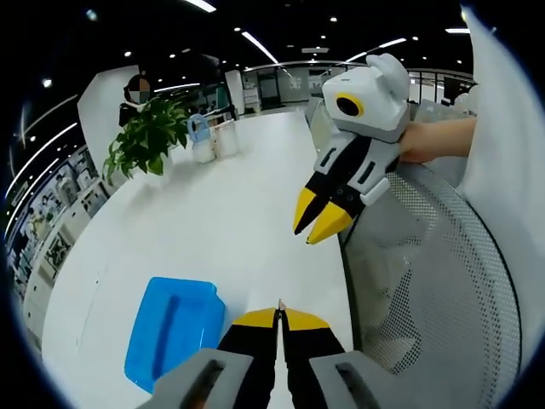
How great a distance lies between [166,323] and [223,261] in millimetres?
149

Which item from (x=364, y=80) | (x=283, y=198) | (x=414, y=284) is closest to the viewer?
(x=364, y=80)

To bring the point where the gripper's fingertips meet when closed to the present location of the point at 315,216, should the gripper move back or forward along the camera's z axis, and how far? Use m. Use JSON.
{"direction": "forward", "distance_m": 0.075}

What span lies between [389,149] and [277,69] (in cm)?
621.0

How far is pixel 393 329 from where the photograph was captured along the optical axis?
0.162 metres

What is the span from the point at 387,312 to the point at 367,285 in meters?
0.056

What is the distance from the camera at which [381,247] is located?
0.233 metres

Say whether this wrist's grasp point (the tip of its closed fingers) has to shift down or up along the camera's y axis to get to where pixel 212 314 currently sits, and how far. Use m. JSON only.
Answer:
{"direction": "down", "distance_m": 0.056}

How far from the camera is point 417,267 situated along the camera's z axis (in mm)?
167

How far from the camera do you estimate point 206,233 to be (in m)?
0.350

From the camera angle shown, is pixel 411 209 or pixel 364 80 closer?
pixel 364 80

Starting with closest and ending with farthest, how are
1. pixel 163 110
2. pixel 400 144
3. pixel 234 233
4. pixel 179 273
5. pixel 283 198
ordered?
pixel 400 144 < pixel 179 273 < pixel 234 233 < pixel 283 198 < pixel 163 110

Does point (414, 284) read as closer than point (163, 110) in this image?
Yes

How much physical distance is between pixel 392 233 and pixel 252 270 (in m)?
0.218

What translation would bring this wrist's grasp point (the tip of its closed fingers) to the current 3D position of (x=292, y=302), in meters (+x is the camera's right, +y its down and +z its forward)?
(0.010, 0.052, 0.110)

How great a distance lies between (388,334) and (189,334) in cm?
26.8

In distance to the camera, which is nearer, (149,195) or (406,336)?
(406,336)

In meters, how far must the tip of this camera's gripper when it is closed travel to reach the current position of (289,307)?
0.120

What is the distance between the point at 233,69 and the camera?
4166mm

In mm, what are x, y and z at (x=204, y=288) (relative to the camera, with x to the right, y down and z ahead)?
(-100, 87, 203)

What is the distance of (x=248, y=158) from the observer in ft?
2.031

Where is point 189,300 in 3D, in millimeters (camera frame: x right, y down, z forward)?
(-145, 124, 234)

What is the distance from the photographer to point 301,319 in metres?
0.089

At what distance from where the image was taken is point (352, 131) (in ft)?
0.537

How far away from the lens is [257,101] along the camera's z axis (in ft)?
16.447

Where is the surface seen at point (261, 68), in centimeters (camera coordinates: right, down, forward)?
(-68.9, -483.3, 415.4)

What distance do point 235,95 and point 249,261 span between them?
637.3 cm
